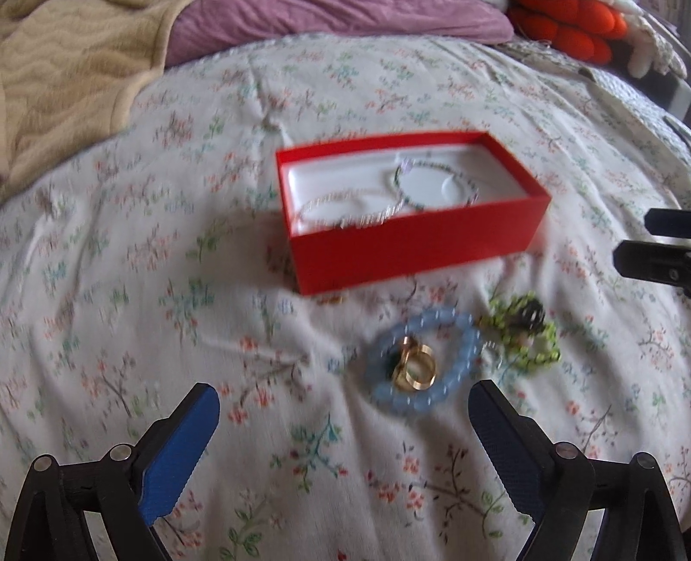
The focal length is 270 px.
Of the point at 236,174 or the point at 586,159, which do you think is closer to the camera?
the point at 236,174

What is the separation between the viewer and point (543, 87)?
36.5 cm

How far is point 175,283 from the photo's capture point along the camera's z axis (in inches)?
8.18

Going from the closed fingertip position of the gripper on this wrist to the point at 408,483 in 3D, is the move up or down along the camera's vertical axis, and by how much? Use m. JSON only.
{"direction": "down", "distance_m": 0.067}

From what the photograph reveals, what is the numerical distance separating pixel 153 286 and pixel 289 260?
0.108m

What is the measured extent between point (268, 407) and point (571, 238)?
27.2 cm

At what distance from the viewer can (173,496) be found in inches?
2.71

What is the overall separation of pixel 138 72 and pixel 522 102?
2.178 ft

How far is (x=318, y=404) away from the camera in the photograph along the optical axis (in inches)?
6.60

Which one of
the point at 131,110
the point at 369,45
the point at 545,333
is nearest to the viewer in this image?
the point at 545,333

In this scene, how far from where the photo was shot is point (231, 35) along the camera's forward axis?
436 millimetres

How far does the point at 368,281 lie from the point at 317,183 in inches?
3.12

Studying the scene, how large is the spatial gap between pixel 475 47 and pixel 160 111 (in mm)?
549

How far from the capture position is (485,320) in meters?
0.195

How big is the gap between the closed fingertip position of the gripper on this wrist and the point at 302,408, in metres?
0.052

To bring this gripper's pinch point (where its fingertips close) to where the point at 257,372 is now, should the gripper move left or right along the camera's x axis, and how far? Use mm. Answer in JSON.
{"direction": "left", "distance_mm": 51}

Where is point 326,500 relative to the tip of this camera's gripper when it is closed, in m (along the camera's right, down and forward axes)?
(-0.009, 0.072, 0.006)

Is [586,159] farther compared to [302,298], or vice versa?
[586,159]

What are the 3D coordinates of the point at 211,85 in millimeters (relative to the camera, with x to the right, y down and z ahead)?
(-183, -280, 339)

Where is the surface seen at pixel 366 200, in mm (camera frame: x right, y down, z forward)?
(14, -61, 207)

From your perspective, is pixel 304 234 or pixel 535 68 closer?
pixel 304 234

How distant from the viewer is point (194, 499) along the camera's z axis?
133 mm

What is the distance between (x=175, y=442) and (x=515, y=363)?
0.623 ft

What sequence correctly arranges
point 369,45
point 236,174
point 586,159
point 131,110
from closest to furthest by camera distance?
point 236,174 → point 586,159 → point 131,110 → point 369,45

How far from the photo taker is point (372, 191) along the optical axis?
212 mm

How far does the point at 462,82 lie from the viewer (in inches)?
14.52

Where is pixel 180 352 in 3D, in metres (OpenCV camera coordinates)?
(-0.106, 0.040, 0.181)
